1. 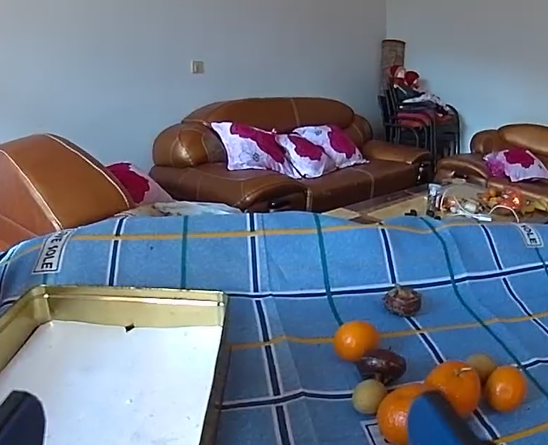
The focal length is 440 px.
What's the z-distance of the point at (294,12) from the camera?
11.3 feet
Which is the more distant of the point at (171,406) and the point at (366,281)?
the point at (366,281)
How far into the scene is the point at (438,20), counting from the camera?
13.2 feet
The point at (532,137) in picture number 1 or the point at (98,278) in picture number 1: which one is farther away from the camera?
the point at (532,137) in picture number 1
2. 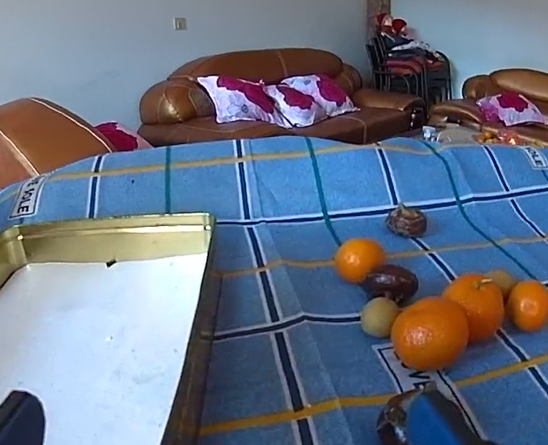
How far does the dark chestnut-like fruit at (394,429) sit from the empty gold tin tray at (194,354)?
0.3 feet
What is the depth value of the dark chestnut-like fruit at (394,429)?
0.6 feet
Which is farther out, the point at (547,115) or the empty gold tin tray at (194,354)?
the point at (547,115)
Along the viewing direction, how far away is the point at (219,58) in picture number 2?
9.3 feet
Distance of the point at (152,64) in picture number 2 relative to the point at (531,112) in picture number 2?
9.3 feet
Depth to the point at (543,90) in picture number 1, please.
11.3 feet
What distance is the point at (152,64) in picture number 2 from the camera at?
8.8 feet
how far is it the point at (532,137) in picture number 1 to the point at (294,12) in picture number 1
7.6 feet
